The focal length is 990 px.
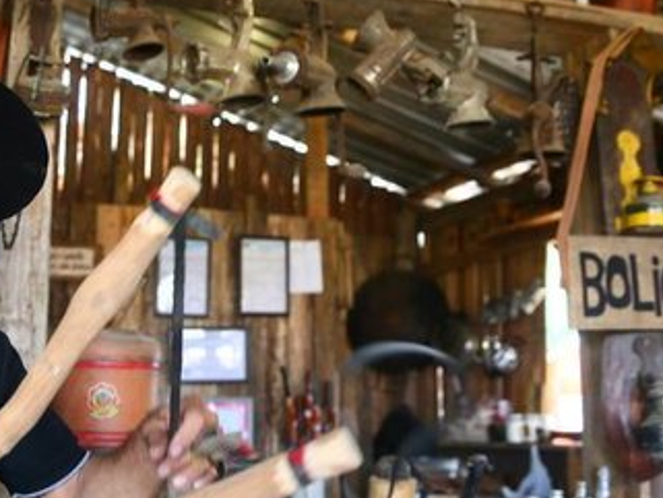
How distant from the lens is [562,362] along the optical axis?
28.5ft

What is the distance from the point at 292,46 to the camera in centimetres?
371

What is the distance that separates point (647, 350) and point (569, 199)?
2.08 ft

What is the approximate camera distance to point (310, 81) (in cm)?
359

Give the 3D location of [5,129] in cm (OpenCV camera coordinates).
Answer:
(-67, -25, 196)

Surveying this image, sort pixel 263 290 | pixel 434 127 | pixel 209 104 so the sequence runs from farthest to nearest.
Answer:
pixel 434 127 → pixel 263 290 → pixel 209 104

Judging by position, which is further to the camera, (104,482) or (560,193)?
(560,193)

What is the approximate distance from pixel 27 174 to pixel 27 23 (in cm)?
118

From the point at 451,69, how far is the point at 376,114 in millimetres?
4655

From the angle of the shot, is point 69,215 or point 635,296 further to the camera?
point 69,215

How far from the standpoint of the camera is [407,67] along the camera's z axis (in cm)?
379

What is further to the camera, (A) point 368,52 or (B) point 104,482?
(A) point 368,52

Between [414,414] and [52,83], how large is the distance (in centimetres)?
655

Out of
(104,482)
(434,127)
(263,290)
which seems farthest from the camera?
(434,127)

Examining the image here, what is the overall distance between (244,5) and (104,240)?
11.9 ft

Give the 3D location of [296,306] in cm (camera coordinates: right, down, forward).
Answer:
(-26, 41, 710)

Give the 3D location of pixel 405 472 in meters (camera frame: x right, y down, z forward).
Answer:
(0.26, 0.81, 3.61)

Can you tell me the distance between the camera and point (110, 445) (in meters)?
2.86

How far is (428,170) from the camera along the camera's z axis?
9710 millimetres

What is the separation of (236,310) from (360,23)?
10.8 ft

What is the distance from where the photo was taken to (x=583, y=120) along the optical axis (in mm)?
3826

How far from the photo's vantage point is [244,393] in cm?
686

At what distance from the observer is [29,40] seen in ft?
10.1
